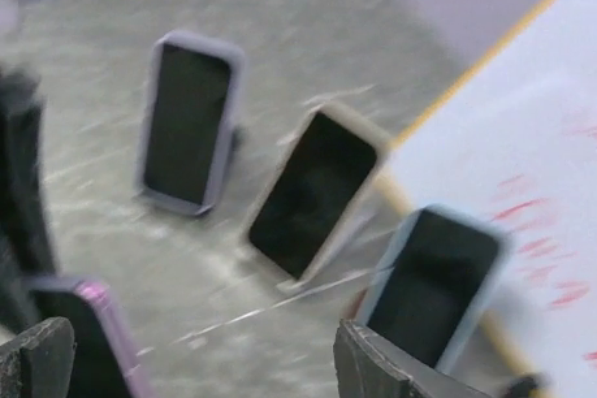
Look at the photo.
From the image, estimate how long the phone seen at x=198, y=65 really is. I need it in cm.
Approx. 16.3 cm
Looking at the picture, what's the actual width of the phone seen at x=198, y=65? I need it in cm.
Approx. 7.9 cm
